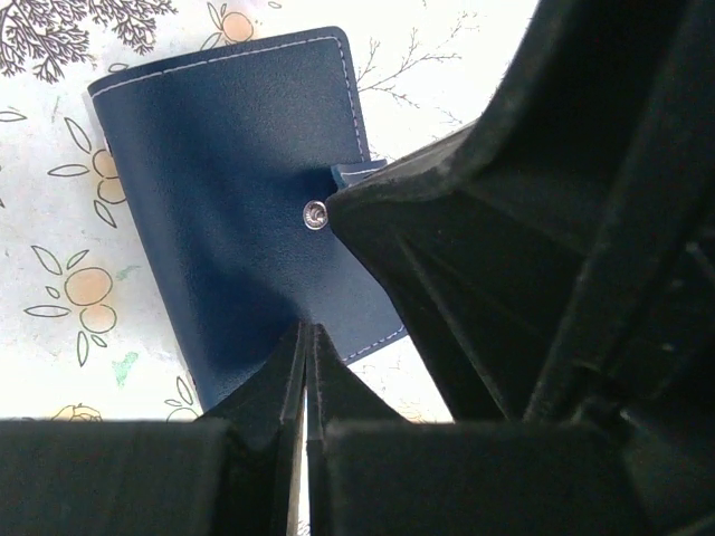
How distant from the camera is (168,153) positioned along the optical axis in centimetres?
12.4

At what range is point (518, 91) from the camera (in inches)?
1.67

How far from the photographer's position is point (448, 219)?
0.081 m

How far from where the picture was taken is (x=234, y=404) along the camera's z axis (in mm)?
83

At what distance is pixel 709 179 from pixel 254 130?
0.118m

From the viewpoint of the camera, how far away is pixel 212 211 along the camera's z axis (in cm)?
13.1

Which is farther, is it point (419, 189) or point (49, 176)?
point (49, 176)

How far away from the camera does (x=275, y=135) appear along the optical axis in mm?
135

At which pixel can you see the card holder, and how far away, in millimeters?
[219, 190], 131 millimeters

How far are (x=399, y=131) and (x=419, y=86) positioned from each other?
0.020 metres

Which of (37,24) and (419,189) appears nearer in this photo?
(419,189)

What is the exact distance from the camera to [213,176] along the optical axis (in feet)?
0.426

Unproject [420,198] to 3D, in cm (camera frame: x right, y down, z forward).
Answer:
(1.0, -1.1, 7.9)

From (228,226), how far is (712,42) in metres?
0.120

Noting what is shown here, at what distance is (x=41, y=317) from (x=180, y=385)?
0.045m

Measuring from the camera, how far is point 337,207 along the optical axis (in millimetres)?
117

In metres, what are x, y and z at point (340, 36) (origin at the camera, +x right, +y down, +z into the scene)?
(-0.005, -0.068, 0.141)

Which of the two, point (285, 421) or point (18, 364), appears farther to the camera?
point (18, 364)
